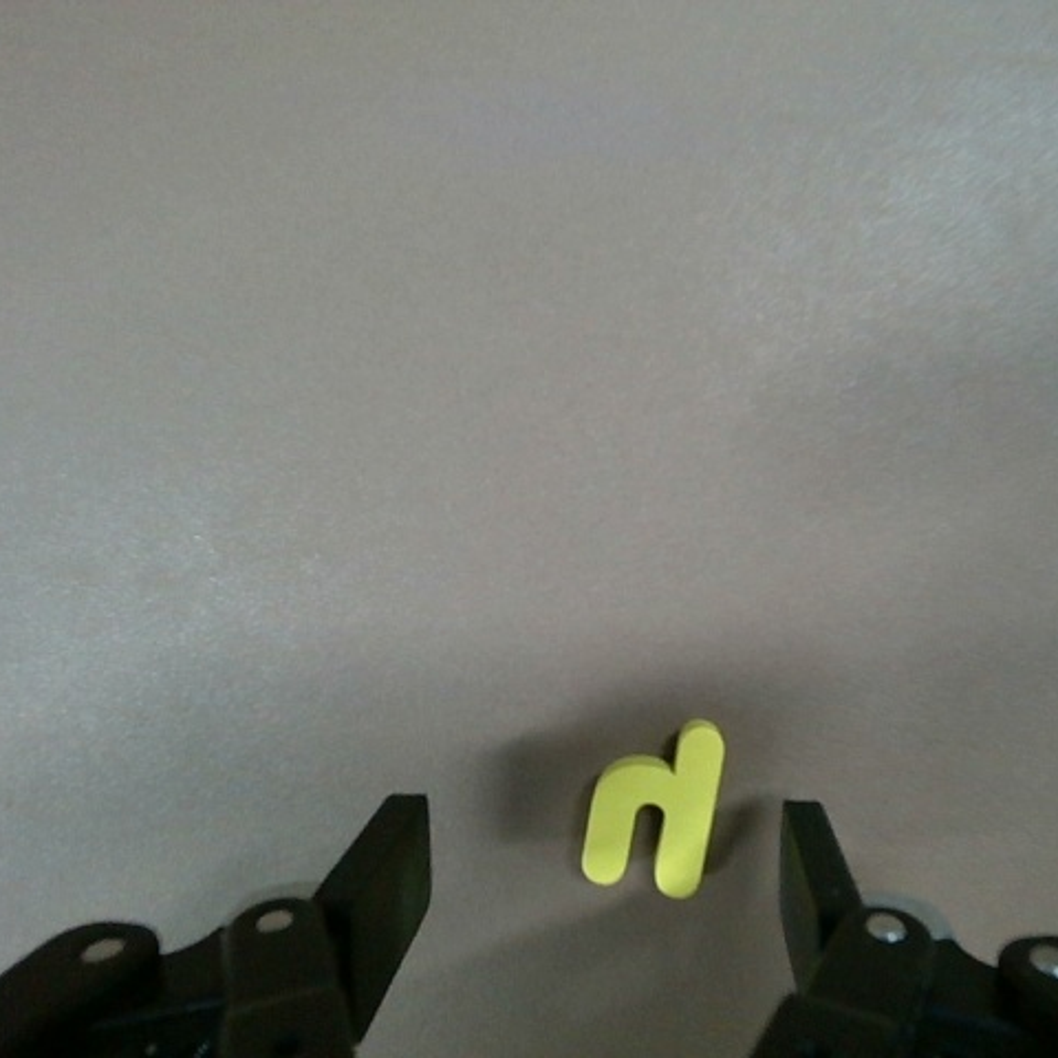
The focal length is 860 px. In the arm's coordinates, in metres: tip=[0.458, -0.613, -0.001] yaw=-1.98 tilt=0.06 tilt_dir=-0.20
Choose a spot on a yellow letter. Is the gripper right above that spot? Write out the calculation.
Yellow letter: at (638, 783)
Where the gripper would land: (603, 861)
Offset right in the image ≈ 0.008 m
Offset up in the image ≈ 0.015 m
Image right, in the arm's axes = (cos(yaw), sin(yaw)) = (cos(-1.98), sin(-1.98)) = (-0.398, -0.917)
Image up, in the arm's axes = (-sin(yaw), cos(yaw)) = (0.917, -0.398)
Move = offset right × image right + offset up × image up = 0.008 × (-0.398, -0.917) + 0.015 × (0.917, -0.398) = (0.011, -0.013) m
Target = tip + move = (0.458, -0.613) + (0.011, -0.013) = (0.469, -0.626) m
Length of the move = √(0.011² + (-0.013)²) = 0.017 m
Lined up (within 0.02 m)? 0.017 < 0.02, so yes
